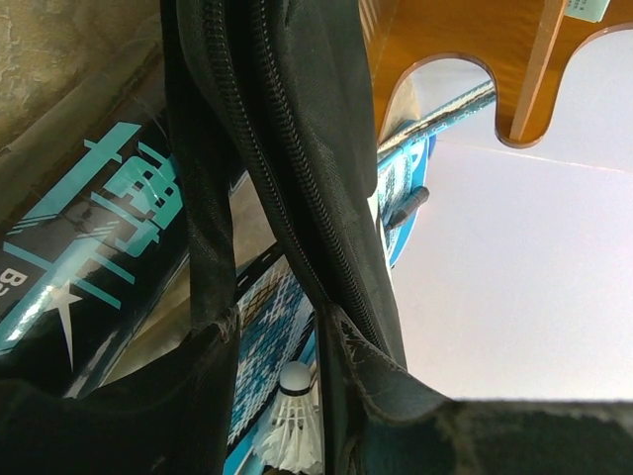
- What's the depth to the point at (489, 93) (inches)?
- 14.7 inches or so.
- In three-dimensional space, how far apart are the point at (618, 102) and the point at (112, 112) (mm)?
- Approximately 633 millimeters.
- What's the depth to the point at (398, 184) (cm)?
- The camera is 64.3 centimeters from the point at (398, 184).
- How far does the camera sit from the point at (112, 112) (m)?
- The depth is 0.125 meters.
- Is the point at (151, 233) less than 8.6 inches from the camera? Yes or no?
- yes
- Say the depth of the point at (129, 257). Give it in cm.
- Maybe 11.8 centimeters.
